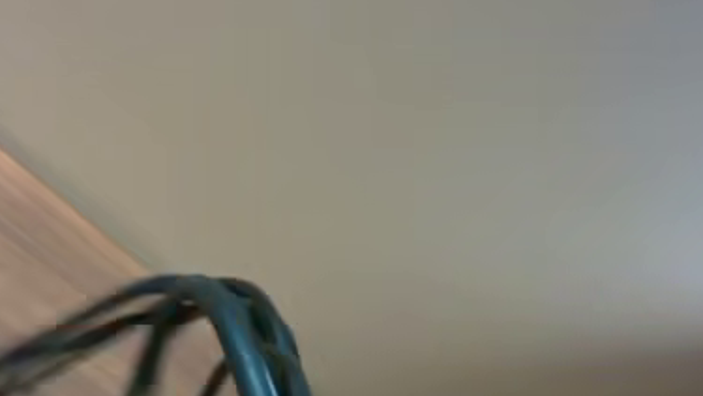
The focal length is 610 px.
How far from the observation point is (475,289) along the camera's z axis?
77.3 centimetres

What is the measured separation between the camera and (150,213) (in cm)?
68.1

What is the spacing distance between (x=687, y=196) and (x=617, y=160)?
0.103 metres

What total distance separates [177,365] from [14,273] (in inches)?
8.20

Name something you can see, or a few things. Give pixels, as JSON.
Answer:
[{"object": "cables", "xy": [263, 361]}]

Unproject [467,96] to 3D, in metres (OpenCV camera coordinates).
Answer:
(0.115, -0.100, 0.632)

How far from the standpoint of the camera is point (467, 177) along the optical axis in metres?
0.683

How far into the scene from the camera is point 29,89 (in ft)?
1.948

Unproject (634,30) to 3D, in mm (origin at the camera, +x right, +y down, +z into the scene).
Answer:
(264, -156, 607)

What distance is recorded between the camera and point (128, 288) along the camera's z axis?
2.112 feet

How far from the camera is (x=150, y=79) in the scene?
0.599 metres

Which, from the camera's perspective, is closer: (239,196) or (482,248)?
(239,196)

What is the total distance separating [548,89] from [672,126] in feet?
0.475

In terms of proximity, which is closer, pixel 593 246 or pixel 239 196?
pixel 239 196

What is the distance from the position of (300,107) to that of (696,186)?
44.9cm

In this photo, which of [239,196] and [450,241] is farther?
[450,241]

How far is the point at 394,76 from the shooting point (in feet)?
2.015

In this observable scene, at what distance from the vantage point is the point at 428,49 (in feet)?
1.976
